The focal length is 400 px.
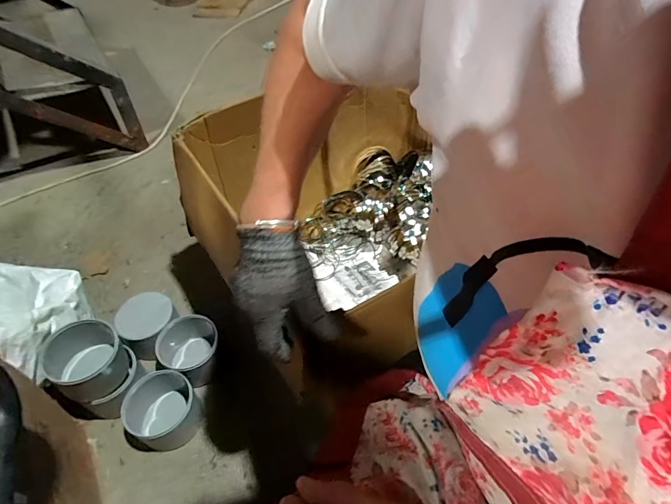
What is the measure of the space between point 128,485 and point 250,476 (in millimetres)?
187

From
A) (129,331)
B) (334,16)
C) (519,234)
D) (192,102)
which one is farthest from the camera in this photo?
(192,102)

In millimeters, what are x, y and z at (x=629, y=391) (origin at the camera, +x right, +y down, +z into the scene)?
(103, 49, 141)

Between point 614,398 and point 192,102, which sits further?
point 192,102

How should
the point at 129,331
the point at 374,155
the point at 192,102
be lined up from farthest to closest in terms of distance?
the point at 192,102
the point at 374,155
the point at 129,331

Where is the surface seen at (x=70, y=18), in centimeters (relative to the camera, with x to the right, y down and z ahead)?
(-96.7, -85.2, 146.9)

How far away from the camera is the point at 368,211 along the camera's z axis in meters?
0.887

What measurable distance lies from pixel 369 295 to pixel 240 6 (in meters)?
1.855

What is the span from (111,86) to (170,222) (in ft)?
1.344

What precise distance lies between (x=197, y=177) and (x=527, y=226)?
1.790 feet

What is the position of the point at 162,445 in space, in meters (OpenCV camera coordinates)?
(-0.288, 0.321, 0.669)

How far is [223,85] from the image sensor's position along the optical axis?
4.751 feet

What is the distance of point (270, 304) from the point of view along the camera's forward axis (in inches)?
14.19

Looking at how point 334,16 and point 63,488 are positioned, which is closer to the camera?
point 334,16

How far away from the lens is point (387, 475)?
0.277 m

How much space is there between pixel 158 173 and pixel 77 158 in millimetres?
294

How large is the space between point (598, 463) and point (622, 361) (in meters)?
0.049

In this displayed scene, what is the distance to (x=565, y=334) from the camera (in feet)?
0.472

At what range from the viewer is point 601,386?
0.147 m

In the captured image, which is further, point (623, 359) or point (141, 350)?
point (141, 350)

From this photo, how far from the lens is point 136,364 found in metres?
0.719

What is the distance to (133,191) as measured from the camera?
1.118m

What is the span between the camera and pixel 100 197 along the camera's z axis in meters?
1.090
